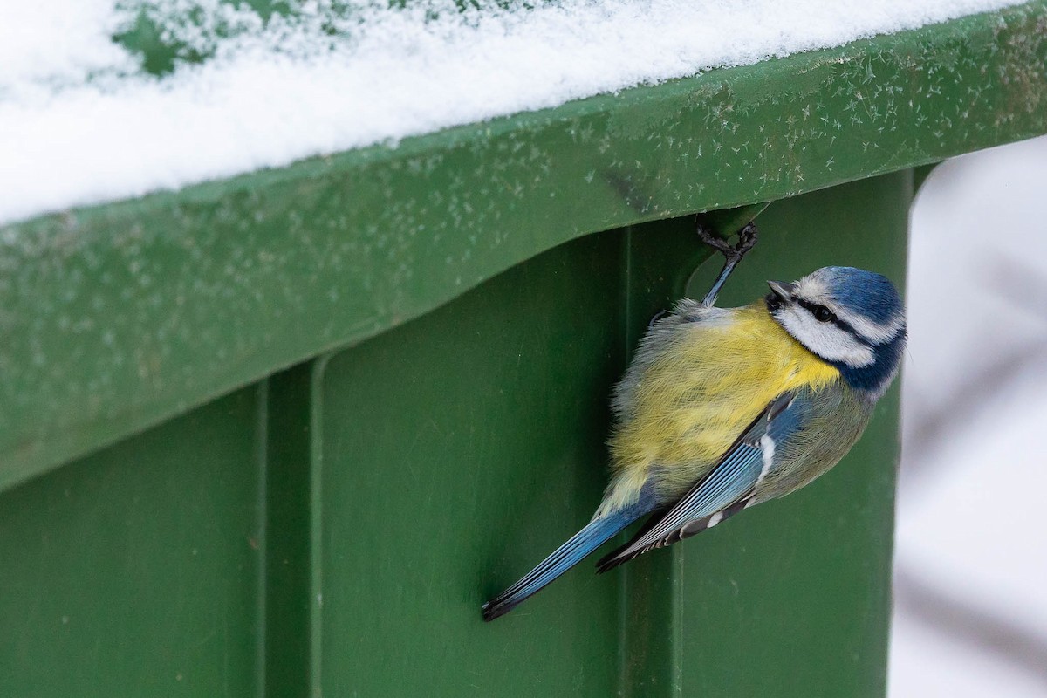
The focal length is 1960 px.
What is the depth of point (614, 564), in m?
0.37
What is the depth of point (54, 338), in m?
0.26
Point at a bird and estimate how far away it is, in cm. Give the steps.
Location: (736, 408)
Edge pixels: (485, 619), (886, 279)
Size in the image = √((886 - 485)² + (619 - 279)²) = 526 px
Real size ≈ 11.0 cm
Depth = focal length × real size / size in the image = 1960 × 11.0 / 526 = 41.0 cm
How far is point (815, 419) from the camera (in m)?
0.41
